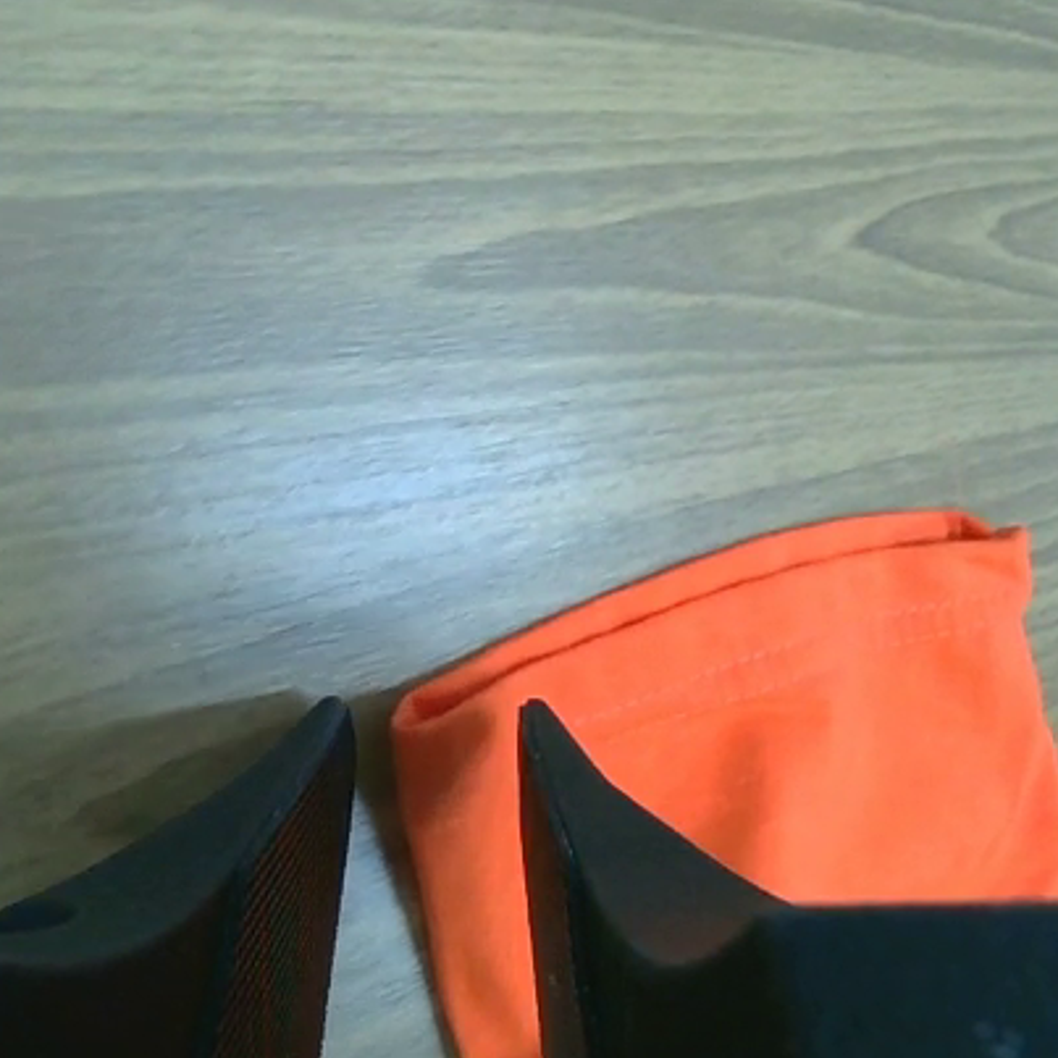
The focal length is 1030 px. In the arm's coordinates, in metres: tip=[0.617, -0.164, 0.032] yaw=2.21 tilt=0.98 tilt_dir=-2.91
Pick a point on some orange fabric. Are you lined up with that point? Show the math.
Orange fabric: at (817, 697)
Where the gripper would land if lowered straight down: (402, 699)
Gap right in the image ~ 0.087 m
Gap up in the image ~ -0.005 m
Image right, in the arm's axes = (cos(yaw), sin(yaw)) = (cos(2.21), sin(2.21)) = (-0.597, 0.803)
Image up, in the arm's axes = (-sin(yaw), cos(yaw)) = (-0.803, -0.597)
Move = gap right * image right + gap up * image up = 0.087 * (-0.597, 0.803) + (-0.005) * (-0.803, -0.597) = (-0.048, 0.073) m
Target = tip + move = (0.617, -0.164) + (-0.048, 0.073) = (0.569, -0.091) m
Distance to move = sqrt((-0.048)**2 + 0.073**2) = 0.087 m
Lined up (within 0.02 m)? 0.087 >= 0.02, so no
